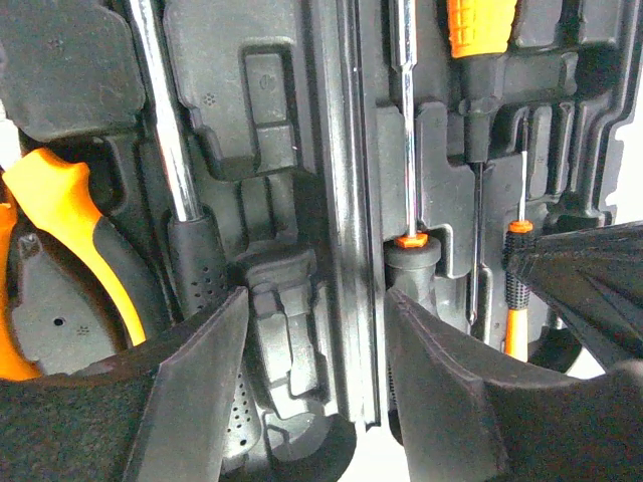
### Need the closer of point [511, 466] and point [409, 287] to the camera. Format: JSON
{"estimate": "point [511, 466]"}

### Need the closer of point [142, 286] and point [353, 416] to the camera. Format: JSON
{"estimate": "point [142, 286]"}

### Need the closer of point [144, 314] and point [272, 308] to the camera. Format: JSON
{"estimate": "point [144, 314]"}

### How far off is point [268, 359] from whoever took this picture? Measure in inches. Round it. Format: JSON
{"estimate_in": 6}

### Point [353, 416] is how far from point [142, 286]? Measure in inches. Round it. Format: JSON
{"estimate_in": 4}

